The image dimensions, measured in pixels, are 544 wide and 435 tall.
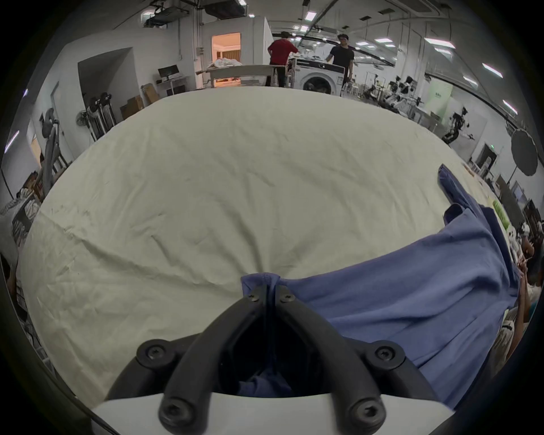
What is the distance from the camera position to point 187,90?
13.444 ft
